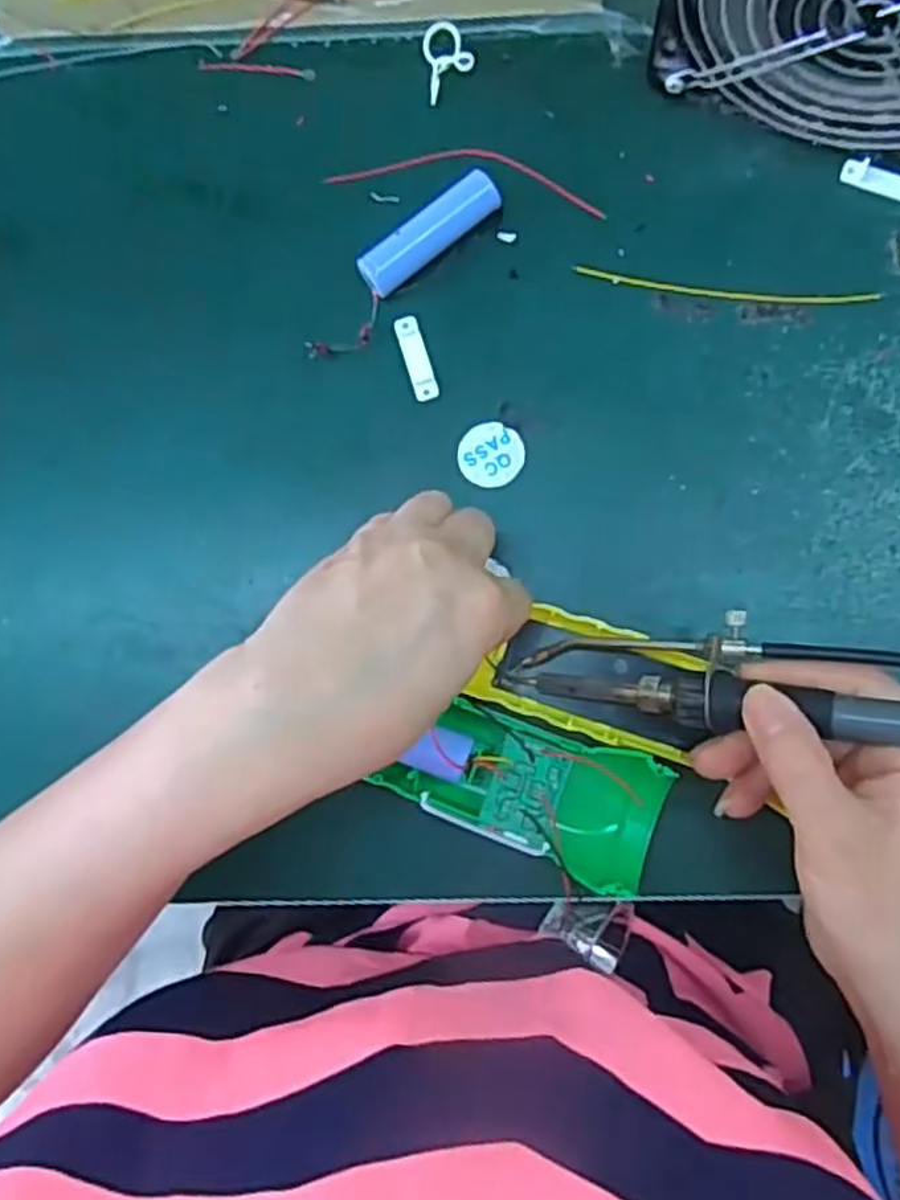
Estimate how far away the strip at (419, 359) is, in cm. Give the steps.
Opposite edges: (402, 316), (430, 401)
Physical span ≈ 3.8 cm
Apparent span = √((430 − 402)² + (401 − 316)²) = 89 px
Focal length ≈ 890 px
Distance from the camera = focal length × physical span / apparent span = 890 × 3.8 / 89 = 38.0 cm
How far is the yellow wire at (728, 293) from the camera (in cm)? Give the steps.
Opposite edges: (580, 276), (874, 303)
Physical span ≈ 12.5 cm
Apparent span = √((874 − 580)² + (303 − 276)²) = 295 px
Distance from the camera = focal length × physical span / apparent span = 890 × 12.5 / 295 = 37.7 cm
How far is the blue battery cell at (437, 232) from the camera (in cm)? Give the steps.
Opposite edges: (365, 283), (494, 183)
Physical span ≈ 6.9 cm
Apparent span = √((494 − 365)² + (283 − 183)²) = 163 px
Distance from the camera = focal length × physical span / apparent span = 890 × 6.9 / 163 = 37.7 cm
